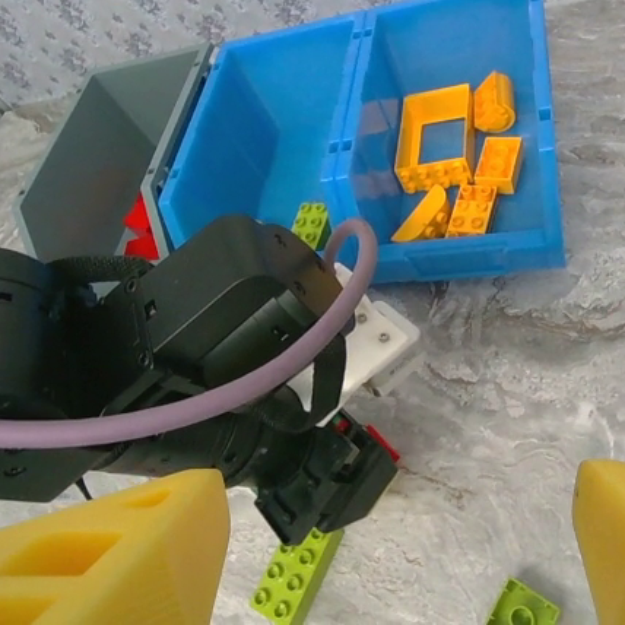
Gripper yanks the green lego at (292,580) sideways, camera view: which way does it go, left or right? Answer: right
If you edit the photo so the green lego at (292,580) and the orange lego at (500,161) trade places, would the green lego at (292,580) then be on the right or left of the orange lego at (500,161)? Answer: right
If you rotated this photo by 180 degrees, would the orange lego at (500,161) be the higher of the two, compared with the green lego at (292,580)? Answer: no
